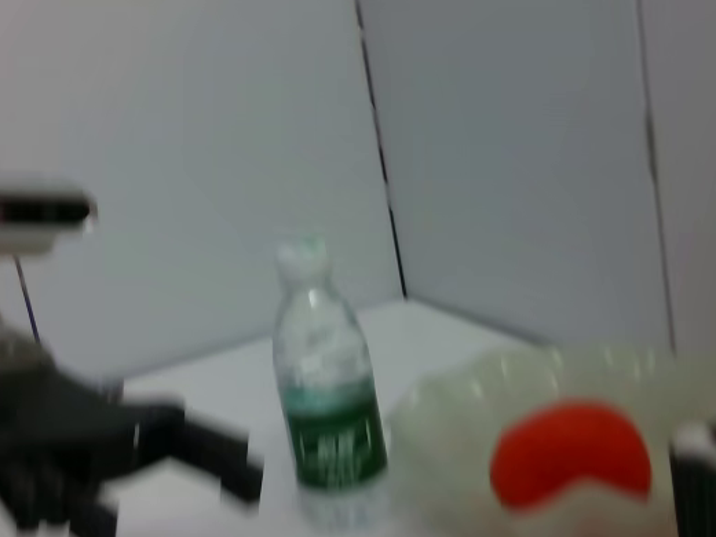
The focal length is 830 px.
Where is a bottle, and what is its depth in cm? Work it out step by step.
Pixel: (320, 347)
Opposite edges: (280, 392), (372, 376)
Apparent span = √((372 − 280)² + (392 − 376)²) = 93 px
Physical span ≈ 5.6 cm
Depth = focal length × physical span ÷ apparent span = 830 × 5.6 ÷ 93 = 50.0 cm
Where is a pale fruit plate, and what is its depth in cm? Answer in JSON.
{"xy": [449, 423], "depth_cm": 55.6}
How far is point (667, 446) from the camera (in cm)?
52.2
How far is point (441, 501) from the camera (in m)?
0.516
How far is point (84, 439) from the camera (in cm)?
37.7
